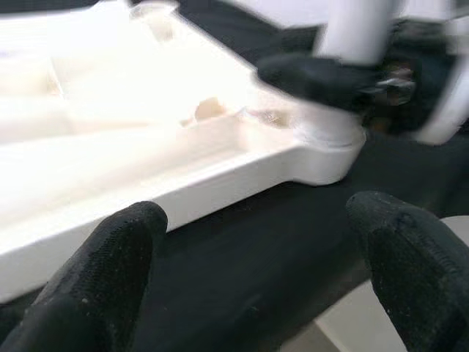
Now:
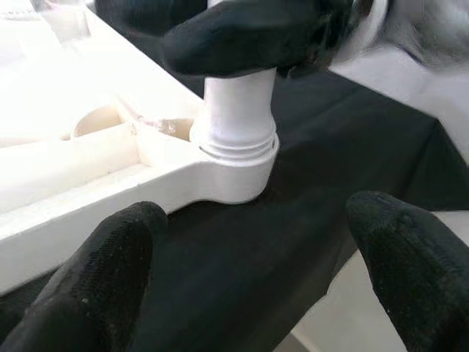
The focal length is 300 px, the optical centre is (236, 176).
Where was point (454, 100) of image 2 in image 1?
out of view
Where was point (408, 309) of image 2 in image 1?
on the gripper
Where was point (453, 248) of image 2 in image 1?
on the gripper
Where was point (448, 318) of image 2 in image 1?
on the gripper
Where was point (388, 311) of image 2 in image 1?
on the gripper
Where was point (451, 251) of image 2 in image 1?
on the gripper
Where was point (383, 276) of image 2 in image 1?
on the gripper
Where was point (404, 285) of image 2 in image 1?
on the gripper
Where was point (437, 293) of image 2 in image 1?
on the gripper
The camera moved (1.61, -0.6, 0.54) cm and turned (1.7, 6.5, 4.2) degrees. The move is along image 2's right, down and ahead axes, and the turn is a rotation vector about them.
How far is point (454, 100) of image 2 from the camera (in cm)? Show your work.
Match in image 1: out of view, so can't triangulate
Estimated depth ≈ 33.9 cm
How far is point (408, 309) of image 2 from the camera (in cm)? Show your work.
Match in image 1: it moves with the camera, so can't triangulate
Estimated depth ≈ 6.8 cm
